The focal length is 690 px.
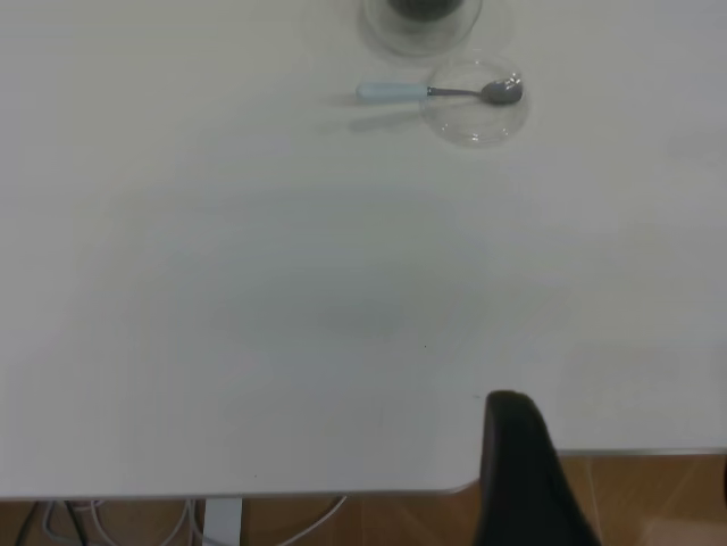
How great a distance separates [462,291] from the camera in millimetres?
502

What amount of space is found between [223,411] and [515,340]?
0.671ft

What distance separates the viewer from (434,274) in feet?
1.66

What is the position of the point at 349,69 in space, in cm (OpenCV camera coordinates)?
(-1.9, -17.9, 59.0)

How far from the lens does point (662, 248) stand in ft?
1.71

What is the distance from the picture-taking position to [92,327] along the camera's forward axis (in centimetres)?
48.3

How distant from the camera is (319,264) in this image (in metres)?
0.51

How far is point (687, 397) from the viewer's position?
0.47m

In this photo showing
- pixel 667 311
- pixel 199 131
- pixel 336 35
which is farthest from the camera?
pixel 336 35

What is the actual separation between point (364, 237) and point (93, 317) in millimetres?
199

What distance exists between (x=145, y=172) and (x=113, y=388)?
0.563ft

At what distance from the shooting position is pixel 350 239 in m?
0.52

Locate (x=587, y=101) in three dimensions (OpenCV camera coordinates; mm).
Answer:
(180, -149, 582)

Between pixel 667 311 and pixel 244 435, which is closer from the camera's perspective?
pixel 244 435

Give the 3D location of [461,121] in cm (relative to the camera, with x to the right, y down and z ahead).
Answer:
(7.4, -13.1, 57.0)

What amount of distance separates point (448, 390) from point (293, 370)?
4.15 inches

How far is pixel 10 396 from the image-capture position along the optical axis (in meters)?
0.46

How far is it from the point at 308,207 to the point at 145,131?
5.79 inches

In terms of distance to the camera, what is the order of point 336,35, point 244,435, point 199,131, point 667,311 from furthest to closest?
point 336,35, point 199,131, point 667,311, point 244,435

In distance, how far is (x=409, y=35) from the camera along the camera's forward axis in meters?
0.59

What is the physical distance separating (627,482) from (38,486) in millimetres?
1195

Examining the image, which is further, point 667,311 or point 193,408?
point 667,311

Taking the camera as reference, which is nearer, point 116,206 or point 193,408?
point 193,408
